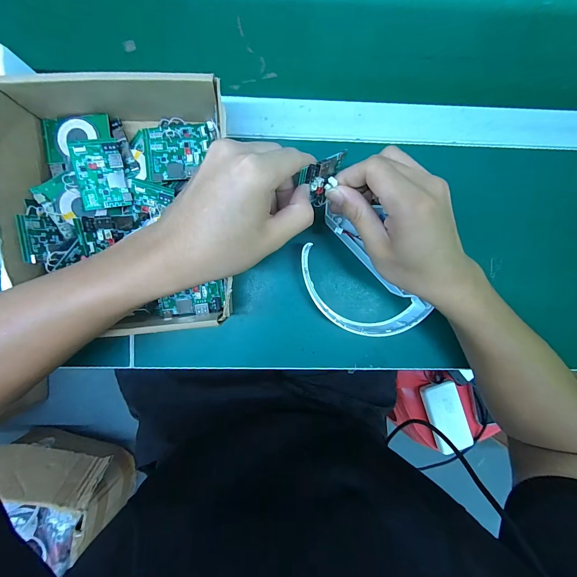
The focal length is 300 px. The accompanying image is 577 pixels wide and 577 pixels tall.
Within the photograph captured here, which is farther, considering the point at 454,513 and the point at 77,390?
the point at 77,390

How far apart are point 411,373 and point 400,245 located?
0.50 m

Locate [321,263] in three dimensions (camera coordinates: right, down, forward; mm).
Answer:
(36, -27, 331)

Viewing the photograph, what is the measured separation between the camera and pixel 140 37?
0.84 m

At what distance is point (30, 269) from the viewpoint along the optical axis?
10.37 inches

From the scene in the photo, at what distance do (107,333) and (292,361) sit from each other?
0.18 metres

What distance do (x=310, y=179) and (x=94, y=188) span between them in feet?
0.67

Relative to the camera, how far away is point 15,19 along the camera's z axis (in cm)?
65.6

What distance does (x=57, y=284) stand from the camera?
21.0cm

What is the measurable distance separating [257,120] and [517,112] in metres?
0.28

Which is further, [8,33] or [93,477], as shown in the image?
[93,477]

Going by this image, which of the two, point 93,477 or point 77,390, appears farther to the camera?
point 77,390

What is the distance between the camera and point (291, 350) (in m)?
0.34

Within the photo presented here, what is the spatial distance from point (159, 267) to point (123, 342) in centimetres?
16.5

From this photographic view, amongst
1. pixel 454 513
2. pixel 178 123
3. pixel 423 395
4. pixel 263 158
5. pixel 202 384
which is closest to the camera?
pixel 263 158

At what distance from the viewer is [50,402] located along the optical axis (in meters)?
1.02

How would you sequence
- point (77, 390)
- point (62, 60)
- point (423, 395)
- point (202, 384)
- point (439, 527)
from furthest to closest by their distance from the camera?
point (77, 390) > point (62, 60) > point (423, 395) > point (202, 384) > point (439, 527)

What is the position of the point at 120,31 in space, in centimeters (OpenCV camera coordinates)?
(-44.5, -68.0, 80.3)

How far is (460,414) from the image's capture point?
24.79 inches

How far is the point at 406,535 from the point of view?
230 millimetres

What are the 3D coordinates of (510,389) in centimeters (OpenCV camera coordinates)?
(21.0, 9.5, 28.7)

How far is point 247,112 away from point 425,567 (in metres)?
0.41

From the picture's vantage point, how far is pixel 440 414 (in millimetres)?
626
